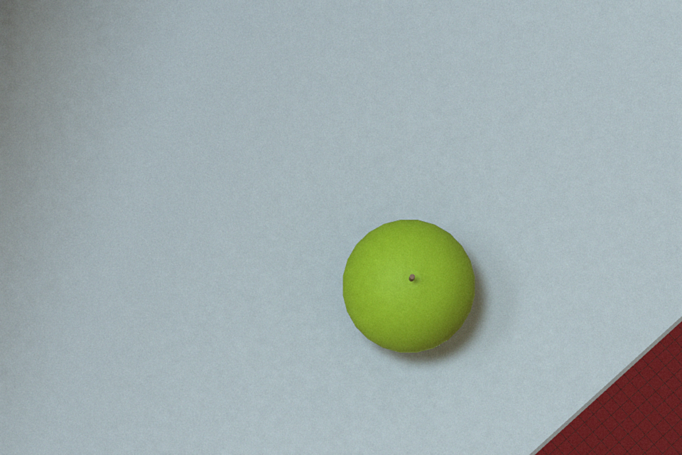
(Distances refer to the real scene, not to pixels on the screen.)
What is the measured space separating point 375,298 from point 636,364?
38.26 inches

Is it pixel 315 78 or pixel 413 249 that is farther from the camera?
pixel 315 78

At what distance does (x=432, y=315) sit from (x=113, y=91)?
0.695 ft

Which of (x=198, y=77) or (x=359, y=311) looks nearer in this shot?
(x=359, y=311)

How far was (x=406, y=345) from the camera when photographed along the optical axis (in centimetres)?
93.0

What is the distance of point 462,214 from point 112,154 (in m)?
0.185

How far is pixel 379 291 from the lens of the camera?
36.18 inches

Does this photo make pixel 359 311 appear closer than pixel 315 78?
Yes

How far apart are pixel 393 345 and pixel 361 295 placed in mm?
30

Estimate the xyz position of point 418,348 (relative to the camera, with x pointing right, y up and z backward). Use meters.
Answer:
(0.038, -0.060, -0.935)

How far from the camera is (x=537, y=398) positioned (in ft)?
3.184

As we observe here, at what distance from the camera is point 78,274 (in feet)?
3.208

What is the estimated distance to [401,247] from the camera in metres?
0.923

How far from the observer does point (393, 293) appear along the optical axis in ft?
3.009

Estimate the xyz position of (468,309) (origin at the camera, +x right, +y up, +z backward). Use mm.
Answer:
(63, -41, -936)

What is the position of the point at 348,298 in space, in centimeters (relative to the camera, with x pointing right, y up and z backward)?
(0.4, -3.5, -93.5)

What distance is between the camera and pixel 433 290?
36.13 inches

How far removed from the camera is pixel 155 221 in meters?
0.982

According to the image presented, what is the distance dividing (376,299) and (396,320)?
1.4 centimetres

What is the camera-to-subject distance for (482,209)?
984 millimetres
